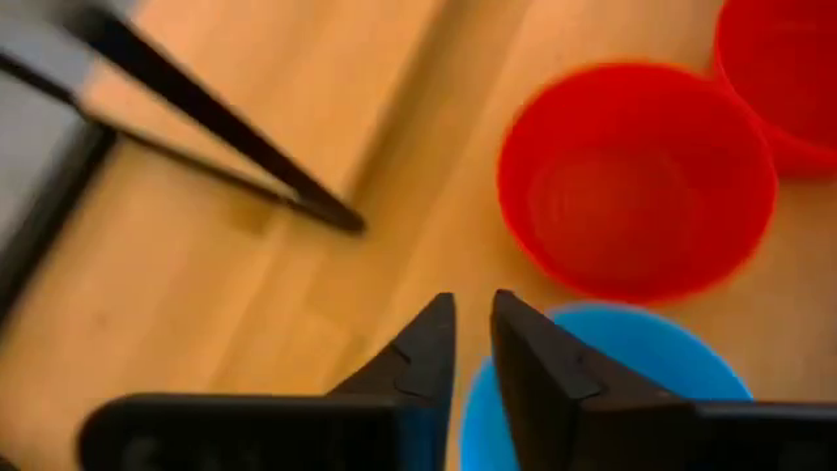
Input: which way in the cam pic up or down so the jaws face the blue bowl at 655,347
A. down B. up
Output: A
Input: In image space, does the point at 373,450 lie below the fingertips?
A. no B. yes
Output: B
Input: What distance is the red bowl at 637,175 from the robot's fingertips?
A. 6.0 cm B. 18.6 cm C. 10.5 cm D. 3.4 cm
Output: B
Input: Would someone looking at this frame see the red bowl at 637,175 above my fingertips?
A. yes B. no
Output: A
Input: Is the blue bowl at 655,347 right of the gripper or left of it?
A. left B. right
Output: B
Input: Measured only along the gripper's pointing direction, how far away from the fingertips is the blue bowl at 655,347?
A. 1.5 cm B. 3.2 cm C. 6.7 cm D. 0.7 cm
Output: C
